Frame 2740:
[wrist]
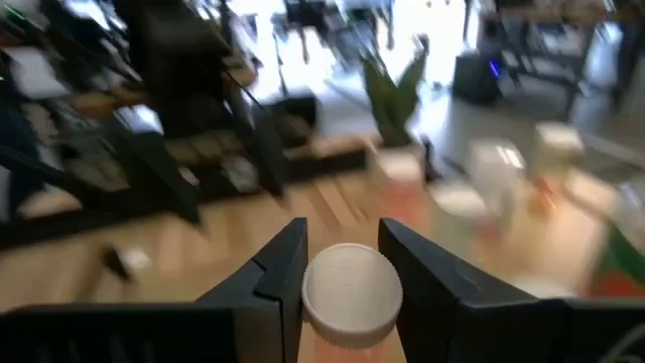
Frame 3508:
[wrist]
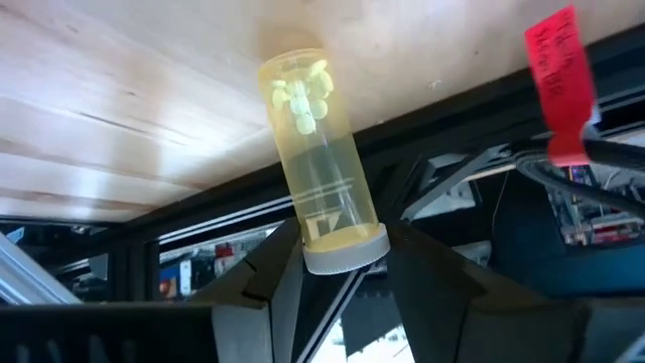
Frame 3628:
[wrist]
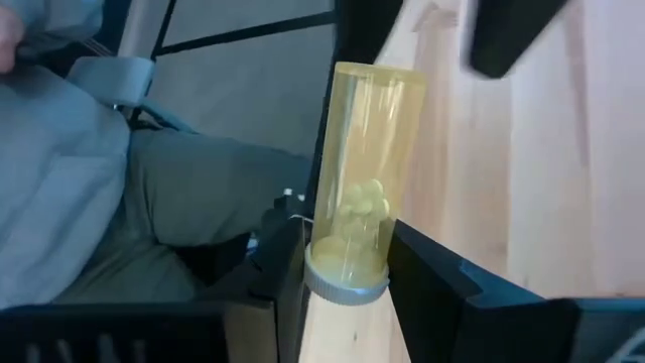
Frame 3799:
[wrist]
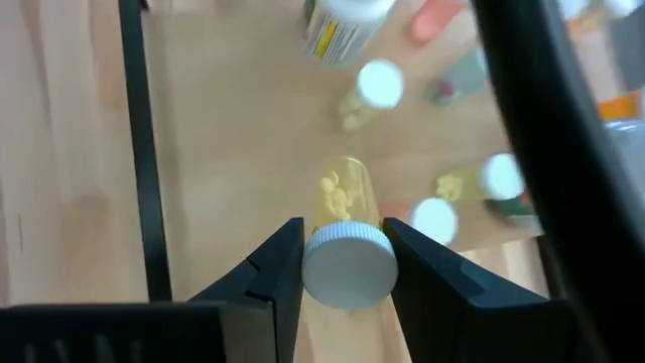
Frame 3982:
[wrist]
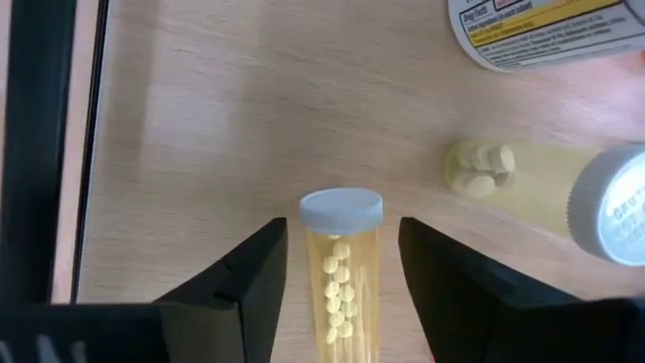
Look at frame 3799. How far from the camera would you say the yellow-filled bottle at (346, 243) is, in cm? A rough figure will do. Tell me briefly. About 8 cm from the camera.
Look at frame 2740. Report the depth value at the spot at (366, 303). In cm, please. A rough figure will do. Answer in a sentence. Its depth is about 8 cm.
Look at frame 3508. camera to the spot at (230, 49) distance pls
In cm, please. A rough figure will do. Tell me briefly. Close to 10 cm.
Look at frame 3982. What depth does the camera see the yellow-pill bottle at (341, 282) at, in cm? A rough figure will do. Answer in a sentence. It's roughly 11 cm from the lens.
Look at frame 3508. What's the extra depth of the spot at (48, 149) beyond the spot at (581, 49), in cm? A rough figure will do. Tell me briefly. 4 cm farther.
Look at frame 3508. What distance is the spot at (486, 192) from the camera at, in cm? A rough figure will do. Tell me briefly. About 44 cm.
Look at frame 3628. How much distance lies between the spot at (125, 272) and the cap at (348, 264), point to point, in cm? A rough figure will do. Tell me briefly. Best guess: 65 cm.
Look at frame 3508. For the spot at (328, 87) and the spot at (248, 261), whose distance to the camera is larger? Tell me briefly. The spot at (328, 87), by depth.
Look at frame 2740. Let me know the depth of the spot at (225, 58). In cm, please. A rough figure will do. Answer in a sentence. I'd say 23 cm.
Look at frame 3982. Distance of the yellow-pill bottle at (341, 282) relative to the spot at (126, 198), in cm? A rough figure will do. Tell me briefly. ~8 cm
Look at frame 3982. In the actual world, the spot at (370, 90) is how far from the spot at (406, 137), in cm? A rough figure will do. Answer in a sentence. My estimate is 2 cm.
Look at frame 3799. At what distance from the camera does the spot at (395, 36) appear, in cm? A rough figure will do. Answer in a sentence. The depth is 26 cm.
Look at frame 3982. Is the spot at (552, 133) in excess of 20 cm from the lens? No.
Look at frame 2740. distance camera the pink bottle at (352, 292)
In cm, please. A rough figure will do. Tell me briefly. 8 cm.
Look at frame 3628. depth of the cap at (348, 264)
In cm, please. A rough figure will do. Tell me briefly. 9 cm or so.
